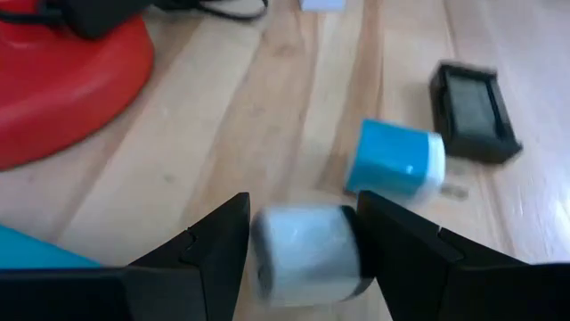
Pixel <150, 176> has a depth from the camera of 0.134 m.
The white block seen at <307, 254> has a depth from the camera of 0.087 m.
The blue-and-white block seen at <396, 162> has a depth from the camera of 0.115 m.
Pixel <239, 203> has a depth from the camera of 0.094 m.
Pixel <282, 283> has a depth from the camera of 0.085 m.
Pixel <79, 91> has a depth from the camera of 0.133 m.
The depth at pixel <355, 53> is 0.199 m.
